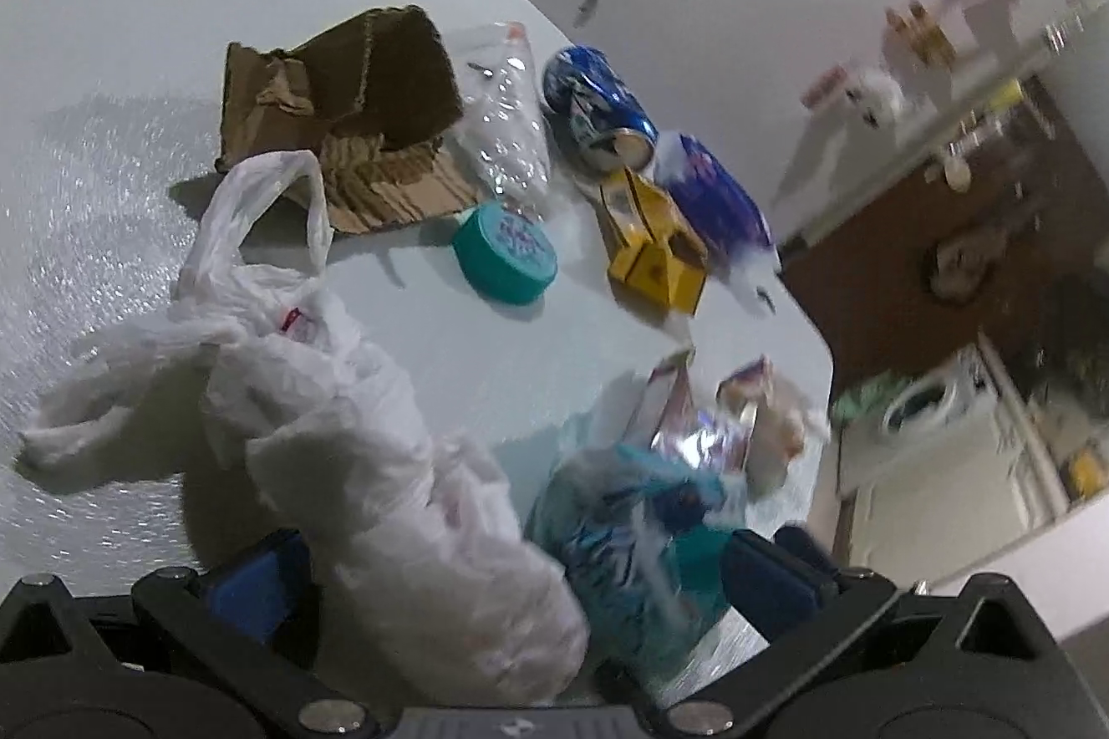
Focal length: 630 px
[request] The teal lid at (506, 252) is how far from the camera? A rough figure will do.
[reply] approximately 27cm
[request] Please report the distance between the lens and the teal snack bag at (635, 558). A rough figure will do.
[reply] approximately 18cm
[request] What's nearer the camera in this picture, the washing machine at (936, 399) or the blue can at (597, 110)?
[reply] the blue can
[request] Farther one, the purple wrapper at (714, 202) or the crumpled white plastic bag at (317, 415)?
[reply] the purple wrapper
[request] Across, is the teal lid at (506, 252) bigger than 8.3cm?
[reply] no
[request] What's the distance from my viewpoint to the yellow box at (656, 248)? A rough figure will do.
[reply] approximately 34cm
